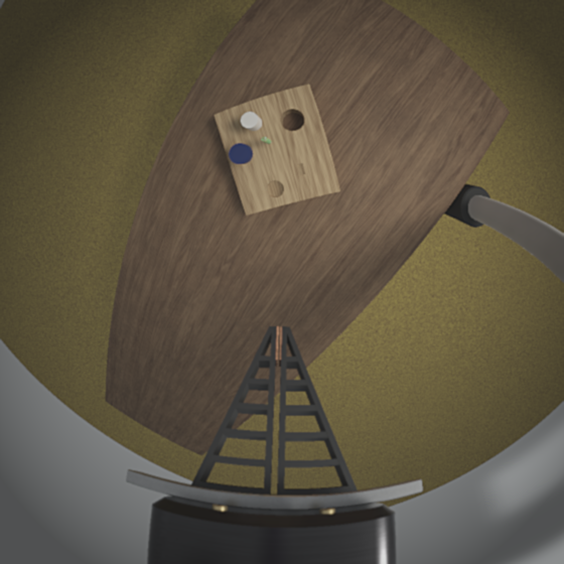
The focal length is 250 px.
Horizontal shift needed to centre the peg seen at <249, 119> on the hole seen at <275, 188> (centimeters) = 12.8
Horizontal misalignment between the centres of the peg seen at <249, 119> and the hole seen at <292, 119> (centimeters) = 6.8
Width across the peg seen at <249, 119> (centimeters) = 2.8
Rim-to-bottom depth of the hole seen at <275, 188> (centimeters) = 1.1
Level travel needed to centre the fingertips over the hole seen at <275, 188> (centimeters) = 6.3
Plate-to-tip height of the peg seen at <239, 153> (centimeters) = 2.3
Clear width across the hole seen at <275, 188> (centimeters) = 3.1
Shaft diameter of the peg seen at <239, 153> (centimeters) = 3.8
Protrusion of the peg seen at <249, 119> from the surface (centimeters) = 3.8
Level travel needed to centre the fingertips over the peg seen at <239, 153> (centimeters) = 15.1
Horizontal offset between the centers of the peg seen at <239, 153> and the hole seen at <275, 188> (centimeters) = 8.8
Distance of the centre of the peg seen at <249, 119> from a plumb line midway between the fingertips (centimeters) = 18.3
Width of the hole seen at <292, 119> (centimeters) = 4.2
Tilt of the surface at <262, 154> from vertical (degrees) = 90
